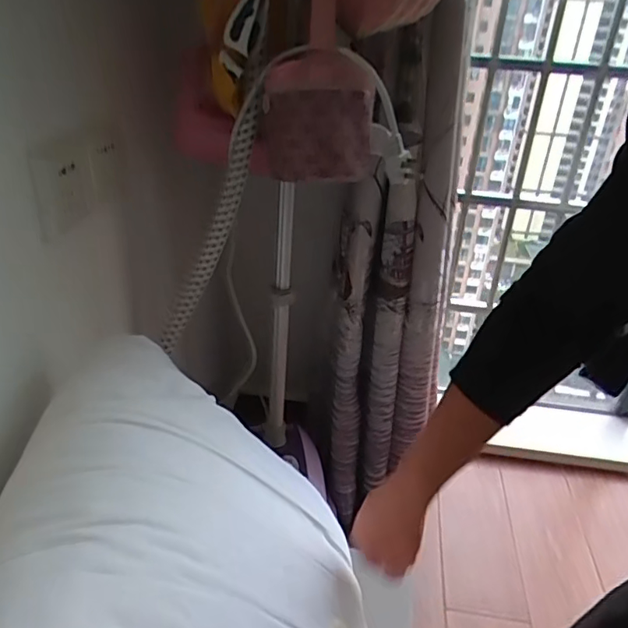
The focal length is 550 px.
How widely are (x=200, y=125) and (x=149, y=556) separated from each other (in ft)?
1.598

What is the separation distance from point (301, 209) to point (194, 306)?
20.8 centimetres

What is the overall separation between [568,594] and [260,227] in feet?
2.907

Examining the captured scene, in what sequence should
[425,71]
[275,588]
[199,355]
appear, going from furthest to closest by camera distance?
[199,355], [425,71], [275,588]

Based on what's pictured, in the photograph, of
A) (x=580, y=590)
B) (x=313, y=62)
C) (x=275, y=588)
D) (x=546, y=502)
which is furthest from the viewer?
(x=546, y=502)

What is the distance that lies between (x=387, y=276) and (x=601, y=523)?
0.800 m

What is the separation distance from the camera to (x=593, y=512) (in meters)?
1.212

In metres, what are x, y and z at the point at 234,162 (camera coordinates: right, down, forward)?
(-0.096, -0.183, 0.665)

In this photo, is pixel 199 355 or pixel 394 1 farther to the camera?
pixel 199 355

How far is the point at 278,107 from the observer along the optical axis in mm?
594

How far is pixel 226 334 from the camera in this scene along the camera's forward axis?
849 millimetres

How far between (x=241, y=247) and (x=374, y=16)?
1.097 feet

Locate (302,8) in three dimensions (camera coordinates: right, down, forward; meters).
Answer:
(-0.013, -0.357, 0.644)

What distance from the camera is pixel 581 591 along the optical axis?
103.0 cm

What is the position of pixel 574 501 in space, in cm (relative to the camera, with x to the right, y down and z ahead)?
(57.6, 41.4, 121.7)

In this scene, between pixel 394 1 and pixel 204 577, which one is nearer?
pixel 204 577

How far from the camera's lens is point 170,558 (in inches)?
13.91

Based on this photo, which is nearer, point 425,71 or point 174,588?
point 174,588

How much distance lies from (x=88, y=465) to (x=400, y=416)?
0.697 meters

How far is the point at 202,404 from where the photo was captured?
54.3 cm

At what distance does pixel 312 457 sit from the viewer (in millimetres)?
1045

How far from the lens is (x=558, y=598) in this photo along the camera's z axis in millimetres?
1016

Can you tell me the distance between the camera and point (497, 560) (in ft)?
3.392
